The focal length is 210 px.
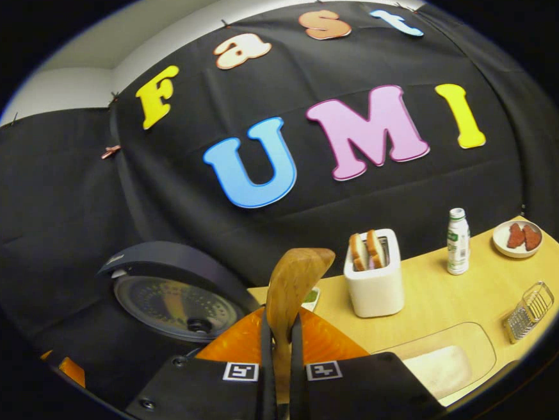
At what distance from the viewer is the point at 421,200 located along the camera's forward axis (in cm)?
59.8

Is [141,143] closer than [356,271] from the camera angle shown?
No

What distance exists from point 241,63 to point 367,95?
496 millimetres

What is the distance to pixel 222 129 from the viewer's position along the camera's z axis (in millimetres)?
676

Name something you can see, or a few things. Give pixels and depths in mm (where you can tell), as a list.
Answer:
- wooden table (444, 301): 328 mm
- small bottle (457, 240)
- wooden spoon (294, 282): 109 mm
- wire chopstick holder (531, 311)

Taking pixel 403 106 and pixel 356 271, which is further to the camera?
pixel 403 106

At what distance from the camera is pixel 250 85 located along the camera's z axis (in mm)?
622

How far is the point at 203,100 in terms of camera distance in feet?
2.150

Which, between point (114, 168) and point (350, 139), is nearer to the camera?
point (350, 139)

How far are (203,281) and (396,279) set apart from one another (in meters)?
0.368

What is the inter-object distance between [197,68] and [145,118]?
1.149 ft

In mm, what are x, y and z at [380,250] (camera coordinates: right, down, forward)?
(219, 98, 401)

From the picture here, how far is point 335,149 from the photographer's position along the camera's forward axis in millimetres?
634

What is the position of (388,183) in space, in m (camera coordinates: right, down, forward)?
(0.368, -0.105, 0.617)

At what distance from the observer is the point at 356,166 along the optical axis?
632 mm

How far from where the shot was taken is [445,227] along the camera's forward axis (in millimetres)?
590

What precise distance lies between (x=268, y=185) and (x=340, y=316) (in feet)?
1.713

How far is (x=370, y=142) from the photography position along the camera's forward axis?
1.967 ft
